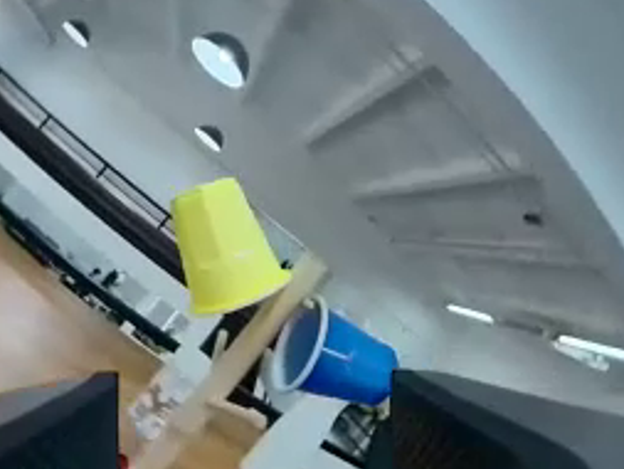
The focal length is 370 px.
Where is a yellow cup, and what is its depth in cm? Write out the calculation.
Pixel: (230, 265)
Opposite edges: (205, 187), (244, 304)
Size in the image = sqrt((244 - 205)^2 + (304 - 187)^2) = 123 px
Physical size ≈ 7.6 cm
Distance from the camera = focal length * physical size / size in the image = 370 * 7.6 / 123 = 22.9 cm
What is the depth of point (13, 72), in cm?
598.5
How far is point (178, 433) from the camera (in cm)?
22.8
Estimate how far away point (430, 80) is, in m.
3.408
